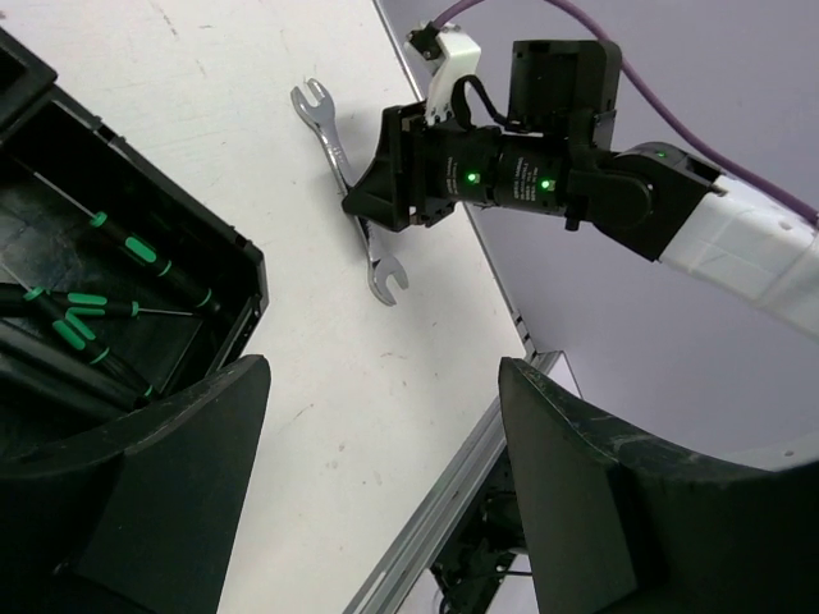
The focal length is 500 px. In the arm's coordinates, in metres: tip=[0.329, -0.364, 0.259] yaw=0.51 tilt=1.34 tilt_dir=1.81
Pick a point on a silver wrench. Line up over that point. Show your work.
Silver wrench: at (320, 115)
Going straight down, the gripper lands at: (101, 424)
Gap right in the image ≈ 0.130 m
Gap up in the image ≈ 0.298 m
Image right, in the arm's axes = (cos(yaw), sin(yaw)) = (cos(0.51), sin(0.51)) = (0.873, 0.488)
Image up, in the arm's axes = (-sin(yaw), cos(yaw)) = (-0.488, 0.873)
Move = gap right × image right + gap up × image up = 0.130 × (0.873, 0.488) + 0.298 × (-0.488, 0.873) = (-0.032, 0.324) m
Target = tip + move = (0.329, -0.364) + (-0.032, 0.324) = (0.297, -0.040) m
Distance to move = √((-0.032)² + 0.324²) = 0.326 m
Lined up before the move (within 0.02 m)? 0.326 ≥ 0.02, so no
